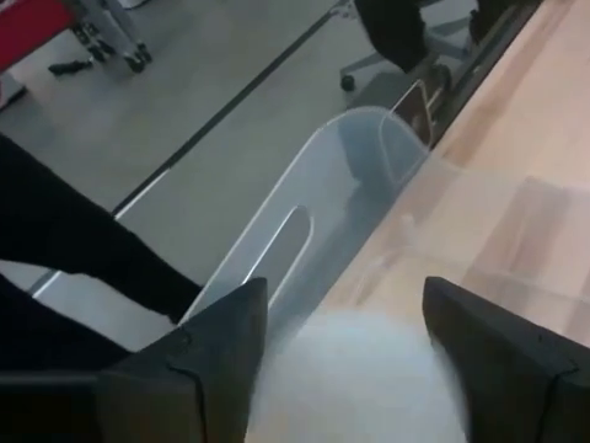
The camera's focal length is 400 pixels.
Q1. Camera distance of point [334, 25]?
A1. roughly 2.158 metres

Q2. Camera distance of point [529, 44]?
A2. roughly 0.269 metres

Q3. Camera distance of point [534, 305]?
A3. roughly 0.166 metres

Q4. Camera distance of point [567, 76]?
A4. roughly 0.239 metres

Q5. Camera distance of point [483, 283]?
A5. roughly 0.179 metres

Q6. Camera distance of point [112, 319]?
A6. roughly 1.317 metres

